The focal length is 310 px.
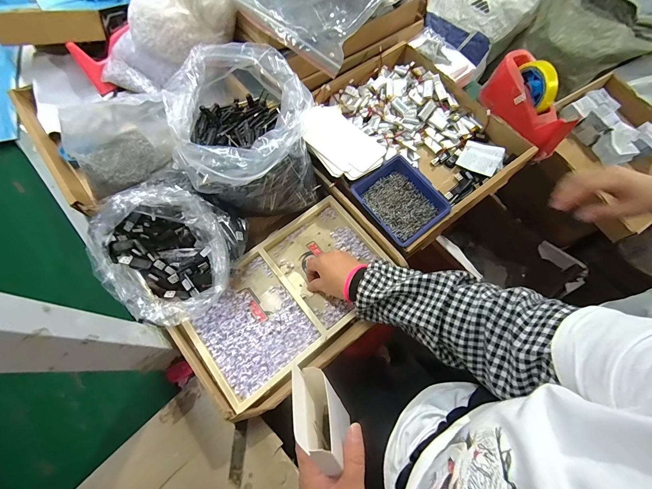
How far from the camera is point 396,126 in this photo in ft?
1.98

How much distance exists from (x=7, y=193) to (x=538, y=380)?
915 mm

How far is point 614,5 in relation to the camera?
1073mm

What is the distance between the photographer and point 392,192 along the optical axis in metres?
0.56

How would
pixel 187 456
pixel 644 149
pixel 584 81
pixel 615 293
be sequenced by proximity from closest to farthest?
pixel 187 456 → pixel 644 149 → pixel 615 293 → pixel 584 81

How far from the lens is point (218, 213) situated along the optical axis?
493 mm

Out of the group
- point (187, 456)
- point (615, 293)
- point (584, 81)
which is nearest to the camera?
point (187, 456)

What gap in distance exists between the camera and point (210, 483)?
1.427 feet

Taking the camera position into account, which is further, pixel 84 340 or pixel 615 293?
pixel 615 293

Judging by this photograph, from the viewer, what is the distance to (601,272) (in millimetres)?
942

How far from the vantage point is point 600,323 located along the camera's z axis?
237 millimetres

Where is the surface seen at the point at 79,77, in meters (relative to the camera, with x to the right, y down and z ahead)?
(-0.528, -0.360, 0.658)

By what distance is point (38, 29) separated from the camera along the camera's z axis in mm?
568

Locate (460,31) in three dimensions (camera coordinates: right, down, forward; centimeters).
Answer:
(51.6, -81.6, 113.3)

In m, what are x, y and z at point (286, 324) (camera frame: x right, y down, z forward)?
(-0.064, 0.128, 0.494)

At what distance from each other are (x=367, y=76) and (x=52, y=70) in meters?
0.66

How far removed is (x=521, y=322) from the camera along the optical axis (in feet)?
0.94

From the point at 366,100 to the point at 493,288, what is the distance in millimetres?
448

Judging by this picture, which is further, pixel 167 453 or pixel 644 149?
pixel 644 149

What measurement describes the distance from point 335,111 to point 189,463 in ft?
2.02

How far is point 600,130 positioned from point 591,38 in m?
0.54

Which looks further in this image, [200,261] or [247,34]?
[247,34]

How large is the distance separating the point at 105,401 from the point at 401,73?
2.610ft
